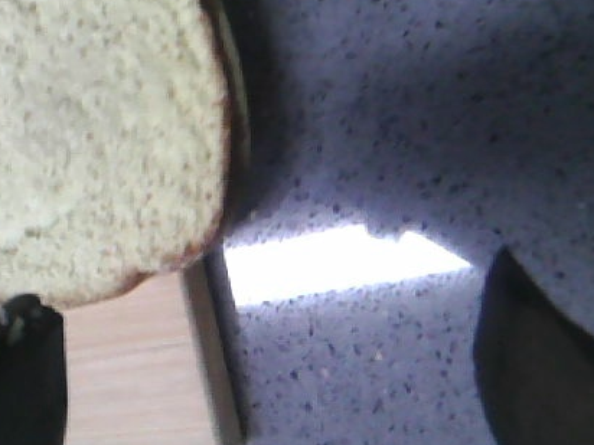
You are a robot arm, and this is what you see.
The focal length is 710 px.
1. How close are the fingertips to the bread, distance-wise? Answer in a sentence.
Measured at the fingertips, my distance to the bread is 13.0 centimeters.
